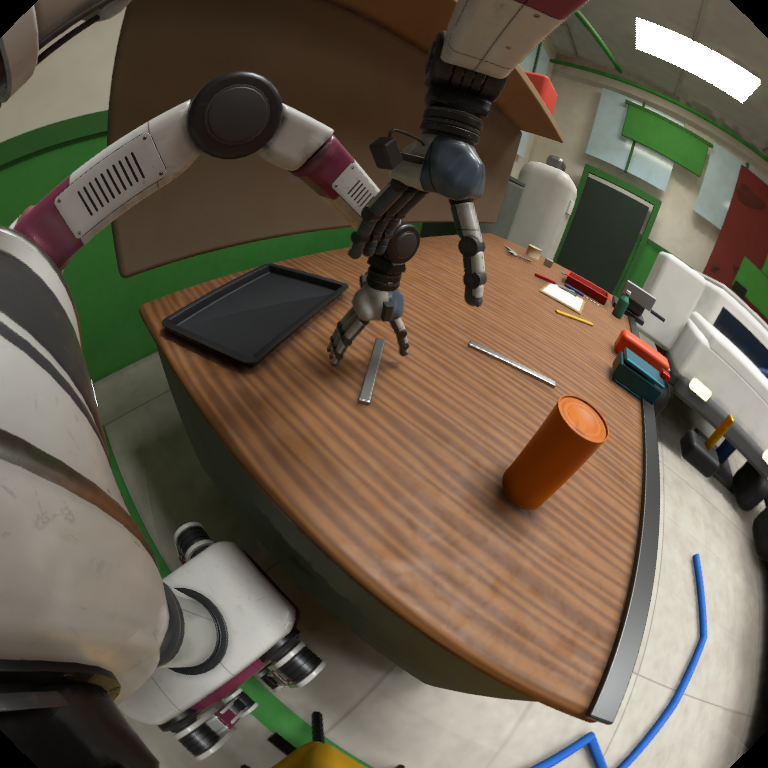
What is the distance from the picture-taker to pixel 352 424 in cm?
52.6

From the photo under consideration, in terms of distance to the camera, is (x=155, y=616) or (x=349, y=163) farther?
(x=349, y=163)

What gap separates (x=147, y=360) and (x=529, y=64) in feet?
21.799

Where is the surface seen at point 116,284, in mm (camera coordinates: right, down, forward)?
(-1573, -585, 1287)

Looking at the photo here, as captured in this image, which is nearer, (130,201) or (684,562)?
(130,201)

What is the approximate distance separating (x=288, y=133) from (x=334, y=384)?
439mm

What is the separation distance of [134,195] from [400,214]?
297 millimetres

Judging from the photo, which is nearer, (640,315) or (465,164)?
(465,164)

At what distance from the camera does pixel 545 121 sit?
1.278 m

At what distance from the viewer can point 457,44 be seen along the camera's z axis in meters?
0.127

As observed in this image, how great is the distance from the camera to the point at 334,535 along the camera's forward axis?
373 mm

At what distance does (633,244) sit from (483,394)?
21.717ft

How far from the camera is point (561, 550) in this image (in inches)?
15.51

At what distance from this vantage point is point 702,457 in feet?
1.827

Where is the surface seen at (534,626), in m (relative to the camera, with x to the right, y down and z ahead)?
(0.205, 0.331, 0.299)

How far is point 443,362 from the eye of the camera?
717mm

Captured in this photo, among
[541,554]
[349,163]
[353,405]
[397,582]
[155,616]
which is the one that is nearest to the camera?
[155,616]

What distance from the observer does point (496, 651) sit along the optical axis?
27.3cm

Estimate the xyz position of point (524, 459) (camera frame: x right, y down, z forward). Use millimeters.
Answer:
(214, 115, 432)

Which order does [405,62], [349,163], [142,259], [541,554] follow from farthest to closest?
[405,62] → [142,259] → [541,554] → [349,163]

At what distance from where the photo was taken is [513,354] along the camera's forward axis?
2.681 ft

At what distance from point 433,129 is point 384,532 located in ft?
1.545

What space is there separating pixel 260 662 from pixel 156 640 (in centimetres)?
63.6
